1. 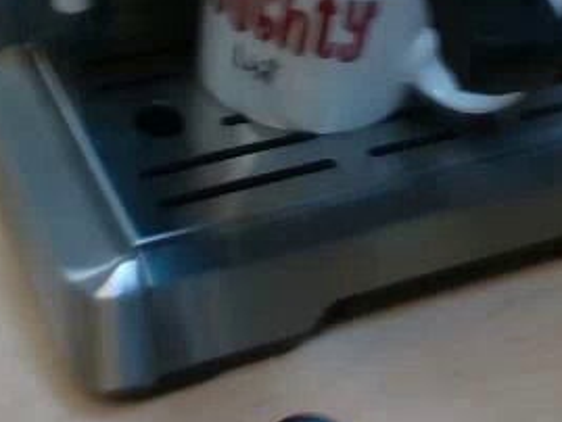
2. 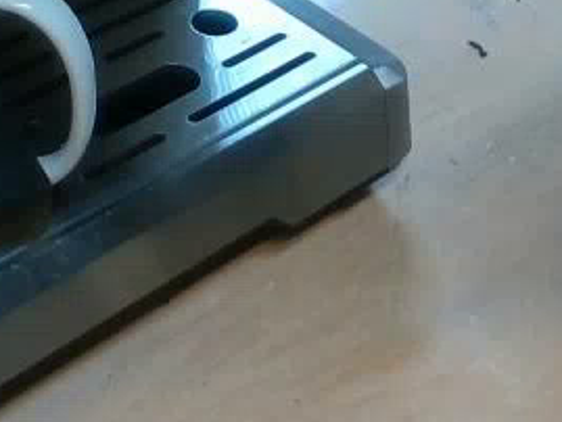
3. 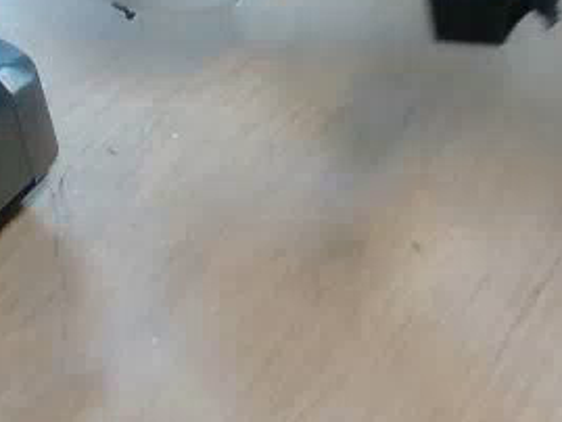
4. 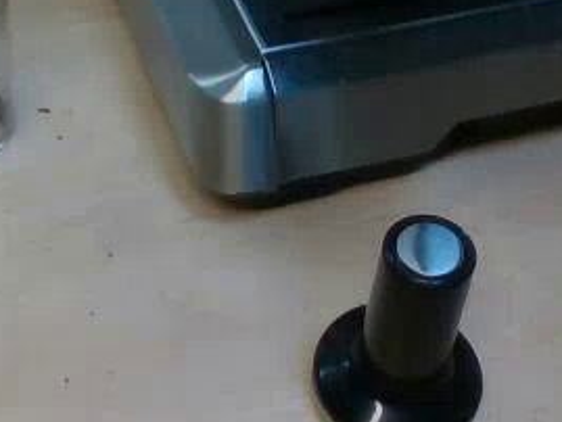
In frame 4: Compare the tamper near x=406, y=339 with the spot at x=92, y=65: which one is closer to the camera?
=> The tamper near x=406, y=339.
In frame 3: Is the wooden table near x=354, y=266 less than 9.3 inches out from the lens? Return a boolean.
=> false
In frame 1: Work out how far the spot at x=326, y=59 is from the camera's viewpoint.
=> The spot at x=326, y=59 sits about 16 inches away.
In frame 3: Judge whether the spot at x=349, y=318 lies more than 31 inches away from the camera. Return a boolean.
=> false
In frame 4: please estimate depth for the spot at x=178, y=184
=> 17 inches.
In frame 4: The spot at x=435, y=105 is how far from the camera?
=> The depth is 16 inches.
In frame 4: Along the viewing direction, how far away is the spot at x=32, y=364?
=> 15 inches or so.
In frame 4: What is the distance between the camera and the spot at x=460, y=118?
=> Roughly 17 inches.
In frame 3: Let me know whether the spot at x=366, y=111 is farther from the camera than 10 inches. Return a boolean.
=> true
